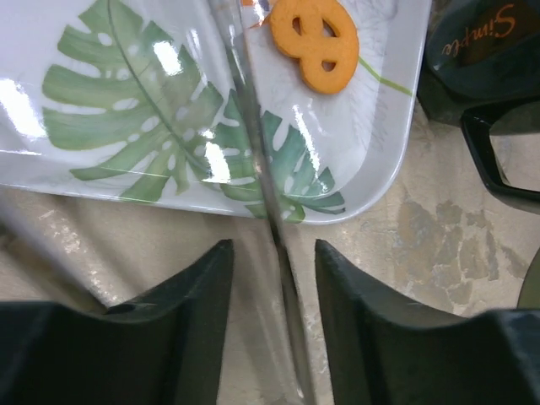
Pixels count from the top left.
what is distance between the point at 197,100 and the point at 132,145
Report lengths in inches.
1.3 inches
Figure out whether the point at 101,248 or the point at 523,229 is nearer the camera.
the point at 101,248
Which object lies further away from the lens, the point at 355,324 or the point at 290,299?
the point at 290,299
